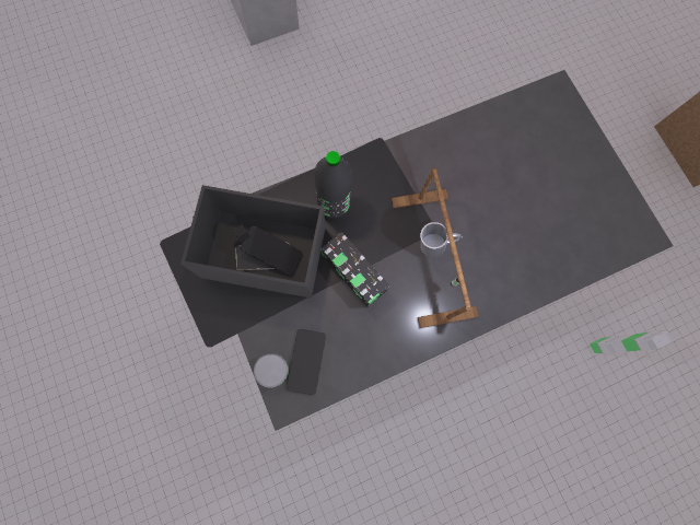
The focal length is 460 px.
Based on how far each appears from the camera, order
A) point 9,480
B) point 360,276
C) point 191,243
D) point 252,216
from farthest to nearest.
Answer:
point 9,480, point 252,216, point 360,276, point 191,243

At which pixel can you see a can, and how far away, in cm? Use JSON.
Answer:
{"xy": [270, 370], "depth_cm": 114.5}

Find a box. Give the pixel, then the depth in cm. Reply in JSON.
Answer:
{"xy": [354, 269], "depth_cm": 117.3}

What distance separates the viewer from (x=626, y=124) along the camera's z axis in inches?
94.16

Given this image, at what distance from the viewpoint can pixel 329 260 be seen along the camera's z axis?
3.954 feet

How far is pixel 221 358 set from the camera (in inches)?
80.97

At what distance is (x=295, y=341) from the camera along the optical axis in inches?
46.83

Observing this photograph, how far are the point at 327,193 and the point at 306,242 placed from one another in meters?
0.23

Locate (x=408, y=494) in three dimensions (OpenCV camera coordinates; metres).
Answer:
(0.250, 0.992, 1.950)

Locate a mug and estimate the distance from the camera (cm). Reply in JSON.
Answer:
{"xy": [435, 238], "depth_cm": 117.8}

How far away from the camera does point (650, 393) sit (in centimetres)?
207.8

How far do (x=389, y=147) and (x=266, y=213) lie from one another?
0.41 metres

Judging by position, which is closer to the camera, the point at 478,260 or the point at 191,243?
the point at 191,243

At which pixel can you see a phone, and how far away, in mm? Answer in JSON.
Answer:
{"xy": [306, 362], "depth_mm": 1178}

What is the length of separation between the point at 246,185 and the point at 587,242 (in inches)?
61.28

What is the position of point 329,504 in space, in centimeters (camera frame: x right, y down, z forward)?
(-8.6, 102.4, 193.2)

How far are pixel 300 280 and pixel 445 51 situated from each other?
1824 mm

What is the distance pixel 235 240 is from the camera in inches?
49.28

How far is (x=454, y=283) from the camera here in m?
1.09

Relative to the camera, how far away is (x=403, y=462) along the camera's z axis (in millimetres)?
1979

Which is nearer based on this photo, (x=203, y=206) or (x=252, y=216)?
(x=203, y=206)
